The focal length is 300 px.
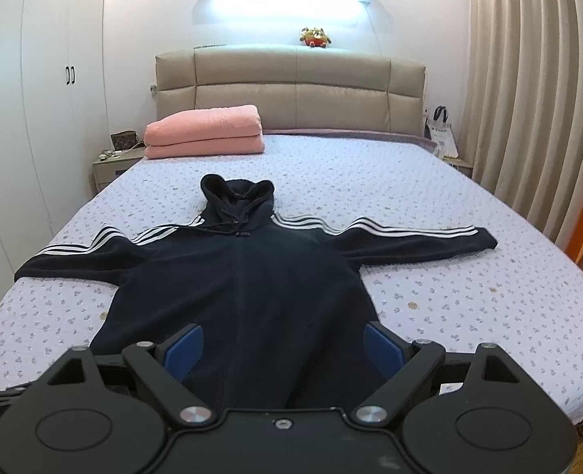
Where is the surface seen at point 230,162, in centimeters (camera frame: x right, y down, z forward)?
(-26.7, -32.7, 126.5)

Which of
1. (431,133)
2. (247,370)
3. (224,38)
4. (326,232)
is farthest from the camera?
(431,133)

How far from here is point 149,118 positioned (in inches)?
76.89

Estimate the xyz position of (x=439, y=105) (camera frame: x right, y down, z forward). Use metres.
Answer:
(1.207, -1.089, 2.058)

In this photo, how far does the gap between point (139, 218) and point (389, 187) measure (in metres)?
0.891

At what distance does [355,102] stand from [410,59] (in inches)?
26.15

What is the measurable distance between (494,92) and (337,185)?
5.214ft

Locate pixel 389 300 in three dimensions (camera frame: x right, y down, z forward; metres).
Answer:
(0.191, 0.121, 0.550)

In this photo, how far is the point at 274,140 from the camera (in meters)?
1.650

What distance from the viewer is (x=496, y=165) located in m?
1.669

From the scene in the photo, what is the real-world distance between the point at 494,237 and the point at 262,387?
849mm

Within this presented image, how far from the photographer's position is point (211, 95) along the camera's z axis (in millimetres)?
1748

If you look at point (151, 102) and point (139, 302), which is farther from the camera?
point (151, 102)

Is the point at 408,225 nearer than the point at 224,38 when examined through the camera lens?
Yes

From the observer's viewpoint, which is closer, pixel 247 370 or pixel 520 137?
pixel 247 370

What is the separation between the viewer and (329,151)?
4.974 ft

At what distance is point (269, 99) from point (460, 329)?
1749mm

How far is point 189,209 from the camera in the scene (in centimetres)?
86.1

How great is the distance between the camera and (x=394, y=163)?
1434mm

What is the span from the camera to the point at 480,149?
1.817m

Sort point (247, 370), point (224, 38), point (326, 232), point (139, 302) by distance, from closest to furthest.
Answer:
point (247, 370), point (139, 302), point (326, 232), point (224, 38)

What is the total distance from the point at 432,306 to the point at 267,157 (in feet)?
3.416

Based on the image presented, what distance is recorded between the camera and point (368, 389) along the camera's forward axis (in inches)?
14.46
